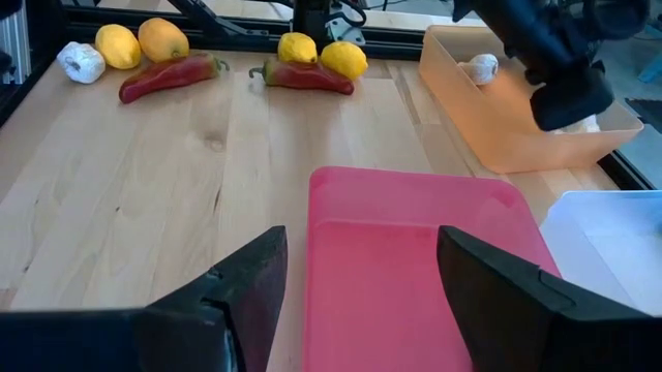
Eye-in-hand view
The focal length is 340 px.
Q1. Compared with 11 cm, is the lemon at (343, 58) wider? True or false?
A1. false

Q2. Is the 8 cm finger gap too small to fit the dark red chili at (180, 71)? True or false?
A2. false

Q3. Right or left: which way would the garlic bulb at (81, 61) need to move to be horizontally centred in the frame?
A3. right

